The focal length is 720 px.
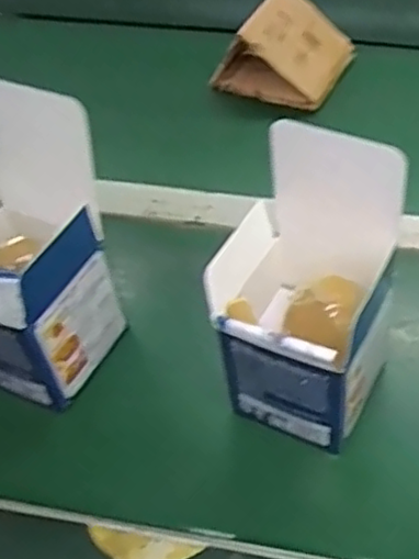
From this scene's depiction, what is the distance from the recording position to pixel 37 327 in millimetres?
453

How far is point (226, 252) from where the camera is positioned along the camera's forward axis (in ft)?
1.38

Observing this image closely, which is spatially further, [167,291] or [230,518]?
[167,291]

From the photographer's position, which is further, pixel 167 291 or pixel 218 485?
pixel 167 291

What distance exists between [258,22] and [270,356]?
0.40m

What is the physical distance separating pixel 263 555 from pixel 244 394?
0.322 ft

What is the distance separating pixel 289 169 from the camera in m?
0.42

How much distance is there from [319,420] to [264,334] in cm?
7.5

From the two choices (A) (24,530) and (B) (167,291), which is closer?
(A) (24,530)

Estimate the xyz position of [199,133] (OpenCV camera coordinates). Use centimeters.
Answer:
(-0.9, -17.4, 87.1)

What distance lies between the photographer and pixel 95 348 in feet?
1.69

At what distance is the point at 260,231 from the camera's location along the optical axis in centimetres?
44.4

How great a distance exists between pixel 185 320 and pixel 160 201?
0.13 m

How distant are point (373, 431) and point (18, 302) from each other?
0.24 metres

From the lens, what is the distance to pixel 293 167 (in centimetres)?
41.2

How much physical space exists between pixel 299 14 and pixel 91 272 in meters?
0.38

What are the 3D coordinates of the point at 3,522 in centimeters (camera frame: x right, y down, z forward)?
(-12.2, 14.7, 45.9)

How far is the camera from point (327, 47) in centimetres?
72.2

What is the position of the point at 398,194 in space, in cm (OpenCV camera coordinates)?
(10.4, -4.6, 38.3)

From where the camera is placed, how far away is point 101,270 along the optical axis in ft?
1.63

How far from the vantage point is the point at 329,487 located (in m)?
0.48
